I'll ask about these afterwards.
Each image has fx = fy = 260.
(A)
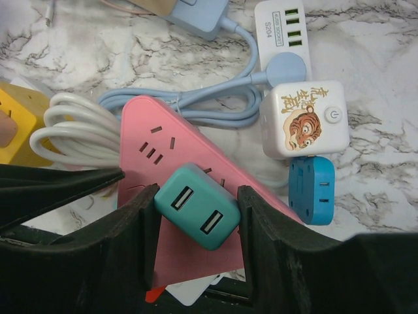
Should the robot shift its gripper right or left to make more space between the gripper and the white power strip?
left
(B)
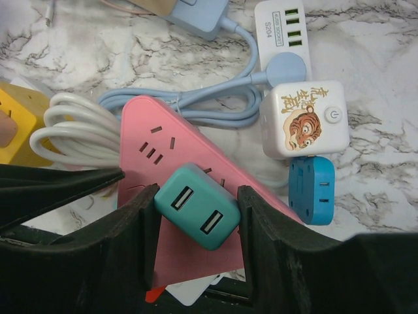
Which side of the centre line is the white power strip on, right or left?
right
